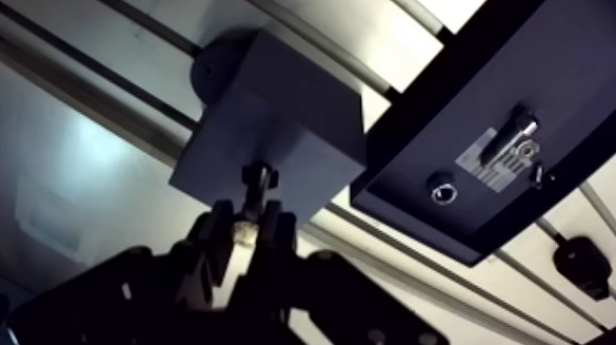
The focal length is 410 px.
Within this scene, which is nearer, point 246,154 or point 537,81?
point 246,154

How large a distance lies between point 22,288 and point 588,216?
26.04 inches

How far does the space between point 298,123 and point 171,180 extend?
0.077 m

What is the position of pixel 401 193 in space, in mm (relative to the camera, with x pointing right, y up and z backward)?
(66, -15, -281)

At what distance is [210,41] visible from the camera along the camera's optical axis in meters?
0.227

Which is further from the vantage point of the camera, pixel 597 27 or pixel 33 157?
pixel 33 157

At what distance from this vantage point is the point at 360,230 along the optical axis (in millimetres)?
321

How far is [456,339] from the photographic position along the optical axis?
1.354ft

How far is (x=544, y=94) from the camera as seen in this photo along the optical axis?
0.222 m

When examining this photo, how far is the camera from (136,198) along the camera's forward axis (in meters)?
0.299

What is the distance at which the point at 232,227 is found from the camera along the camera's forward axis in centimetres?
16.7

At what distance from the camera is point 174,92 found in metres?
0.250

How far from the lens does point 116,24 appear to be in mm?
220

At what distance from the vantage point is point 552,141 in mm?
244

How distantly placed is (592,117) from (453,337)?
291 mm

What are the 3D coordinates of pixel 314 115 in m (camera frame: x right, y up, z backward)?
(0.003, 0.027, -0.191)

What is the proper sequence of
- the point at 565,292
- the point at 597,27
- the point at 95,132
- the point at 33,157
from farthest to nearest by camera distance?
the point at 565,292 → the point at 33,157 → the point at 95,132 → the point at 597,27

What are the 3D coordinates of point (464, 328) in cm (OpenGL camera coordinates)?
(17.1, -17.1, -39.6)

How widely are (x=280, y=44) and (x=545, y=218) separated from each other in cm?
25.8

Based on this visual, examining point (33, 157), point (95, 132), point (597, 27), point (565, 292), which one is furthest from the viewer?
point (565, 292)

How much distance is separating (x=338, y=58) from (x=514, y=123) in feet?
0.391

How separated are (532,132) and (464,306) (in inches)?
9.21

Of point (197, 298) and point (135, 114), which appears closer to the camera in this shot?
point (197, 298)
